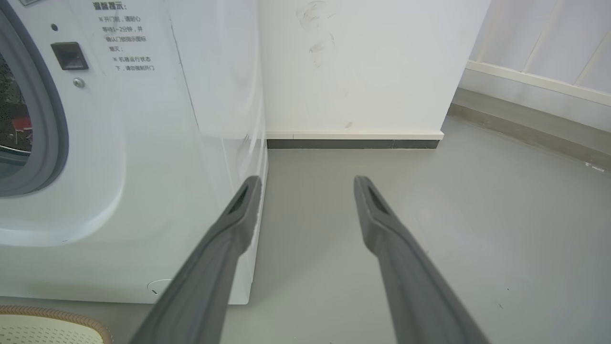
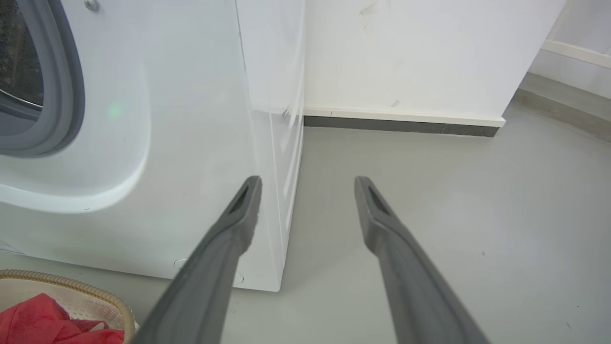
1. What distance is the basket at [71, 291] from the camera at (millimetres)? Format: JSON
{"result_mm": 315}
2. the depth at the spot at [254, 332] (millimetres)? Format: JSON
{"result_mm": 404}
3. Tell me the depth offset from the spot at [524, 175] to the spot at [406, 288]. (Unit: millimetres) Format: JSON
{"result_mm": -632}
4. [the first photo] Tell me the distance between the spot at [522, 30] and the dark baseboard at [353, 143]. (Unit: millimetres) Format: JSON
{"result_mm": 1010}
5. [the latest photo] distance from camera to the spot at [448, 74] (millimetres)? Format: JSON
{"result_mm": 705}
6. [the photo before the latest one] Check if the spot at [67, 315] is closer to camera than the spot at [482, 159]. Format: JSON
{"result": true}
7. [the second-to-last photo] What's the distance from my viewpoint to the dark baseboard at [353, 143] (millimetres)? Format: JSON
{"result_mm": 940}
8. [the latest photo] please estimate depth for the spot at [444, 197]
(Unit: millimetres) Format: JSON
{"result_mm": 634}
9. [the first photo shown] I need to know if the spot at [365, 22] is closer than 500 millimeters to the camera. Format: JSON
{"result": false}
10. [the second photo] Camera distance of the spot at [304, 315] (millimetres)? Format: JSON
{"result_mm": 425}
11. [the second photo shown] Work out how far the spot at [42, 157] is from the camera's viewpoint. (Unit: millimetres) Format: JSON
{"result_mm": 259}
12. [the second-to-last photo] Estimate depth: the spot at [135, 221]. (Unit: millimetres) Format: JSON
{"result_mm": 292}
